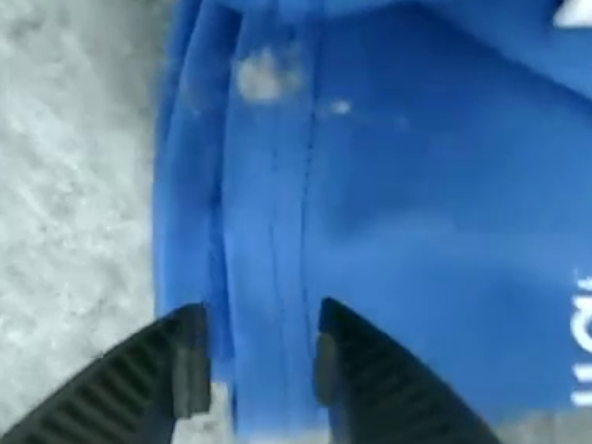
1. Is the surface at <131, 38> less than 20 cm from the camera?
Yes
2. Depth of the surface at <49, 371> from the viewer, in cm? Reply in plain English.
From the lens, the surface at <49, 371> is about 16.1 cm away.
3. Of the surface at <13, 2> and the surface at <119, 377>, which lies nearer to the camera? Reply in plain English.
Of the surface at <13, 2> and the surface at <119, 377>, the lower depth value goes to the surface at <119, 377>.
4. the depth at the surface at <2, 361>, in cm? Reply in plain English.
The depth of the surface at <2, 361> is 15.9 cm.
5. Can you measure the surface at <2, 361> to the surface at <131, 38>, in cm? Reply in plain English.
The distance of the surface at <2, 361> from the surface at <131, 38> is about 8.1 cm.
